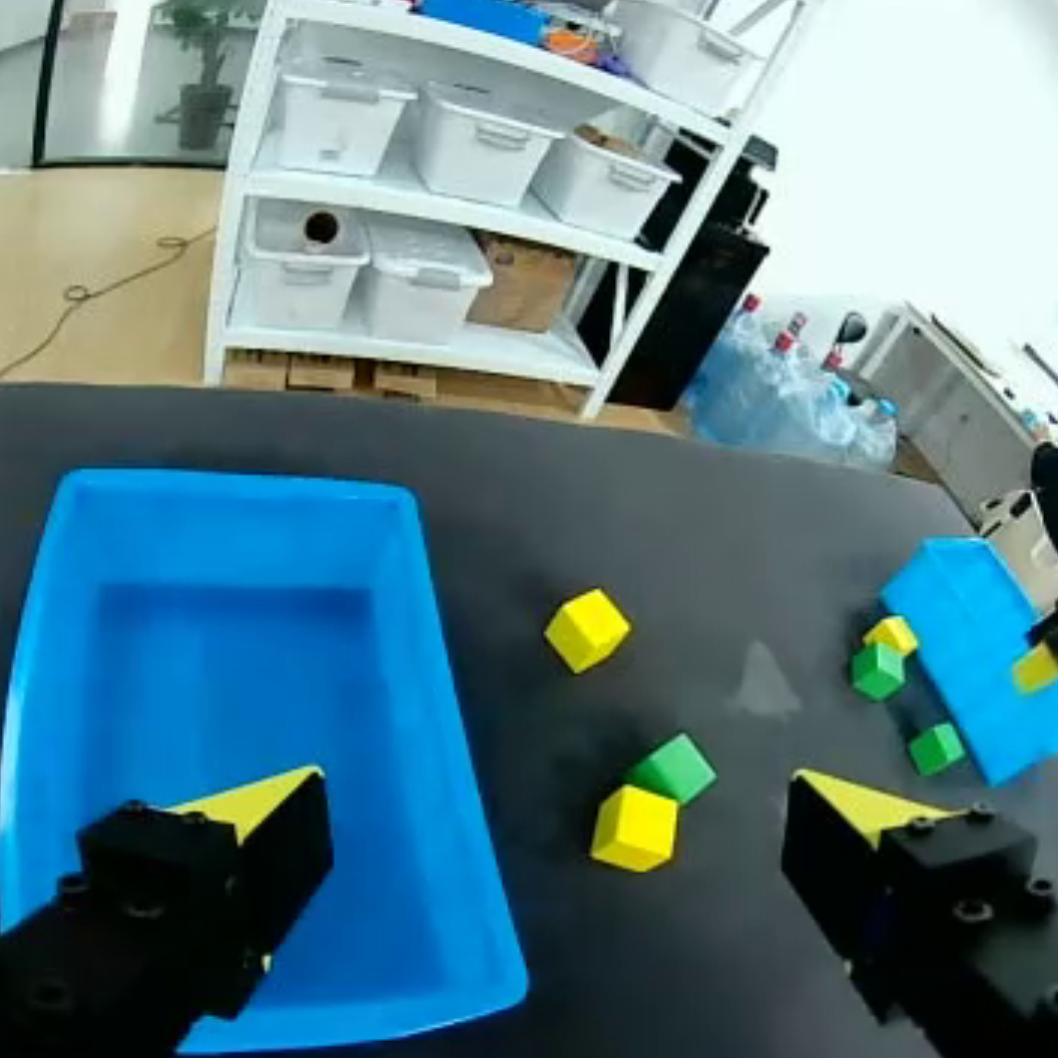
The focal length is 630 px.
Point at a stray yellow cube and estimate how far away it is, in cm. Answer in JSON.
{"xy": [590, 626], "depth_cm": 34.1}
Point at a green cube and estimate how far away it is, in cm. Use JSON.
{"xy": [677, 773], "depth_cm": 29.6}
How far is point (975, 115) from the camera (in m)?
1.818
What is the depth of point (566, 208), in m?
1.382
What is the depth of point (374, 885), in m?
0.233
